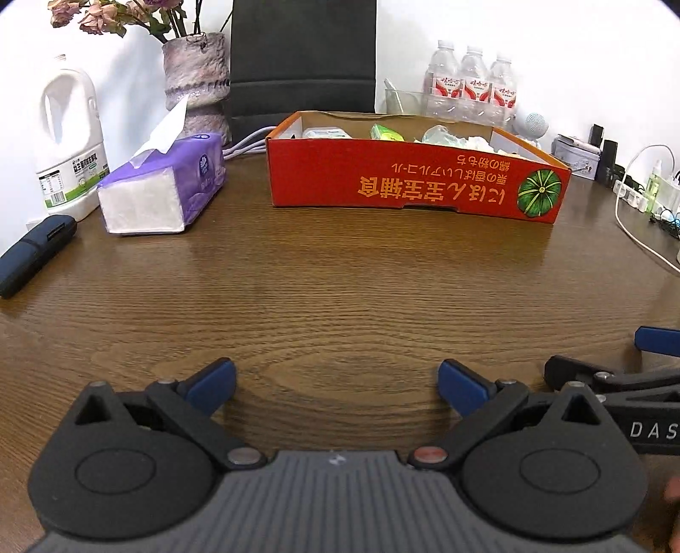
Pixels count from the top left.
**Question:** Which one is closer to the lens, point (307, 186) or point (414, 331), in this image?
**Answer:** point (414, 331)

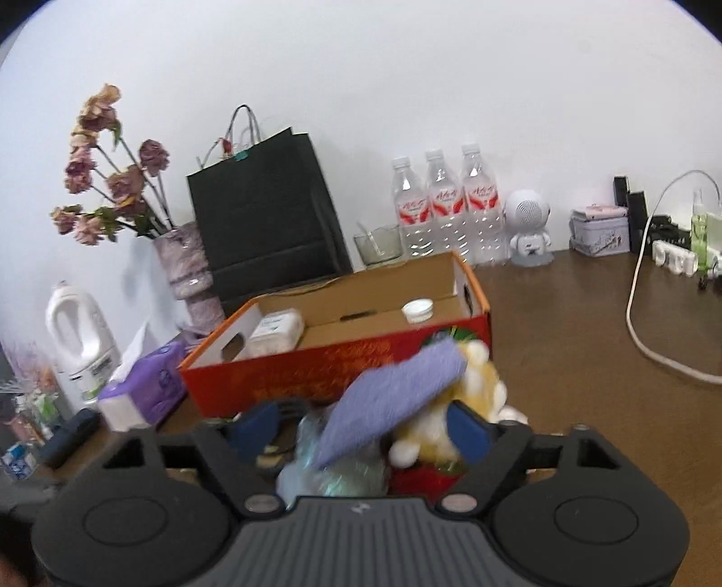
**Question:** Which one is closer to the lens, point (433, 187) or point (278, 452), in this image?
**Answer:** point (278, 452)

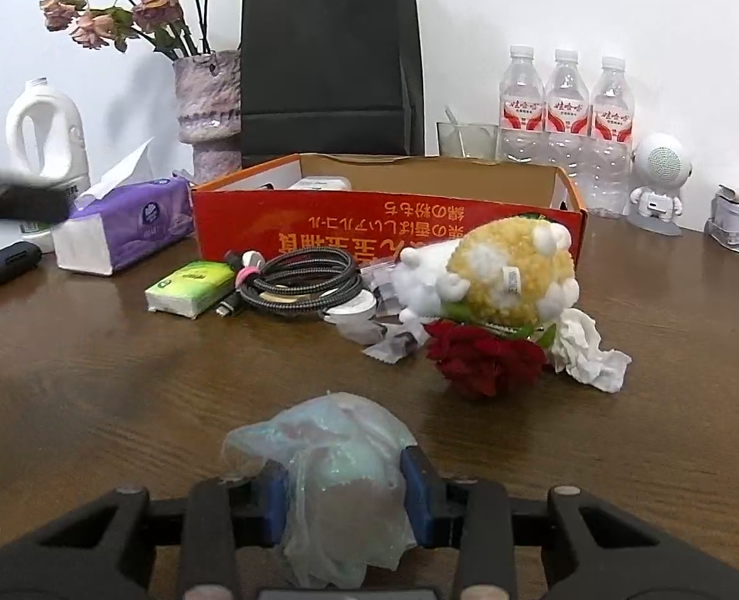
**Question:** Which one is closer to the lens, point (471, 146) or point (549, 324), in this image?
**Answer:** point (549, 324)

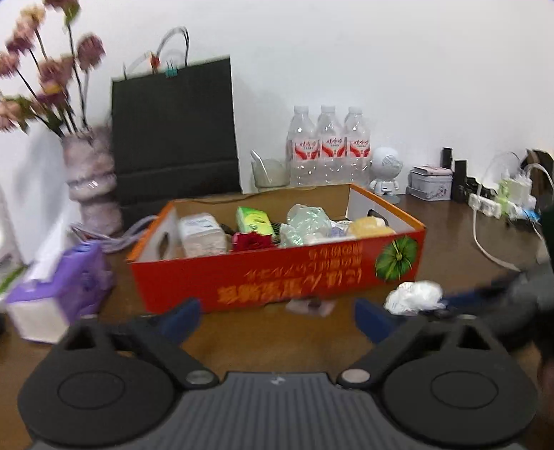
**Question:** Which one is closer to the lens, point (282, 300) or point (286, 337), in this image?
**Answer:** point (286, 337)

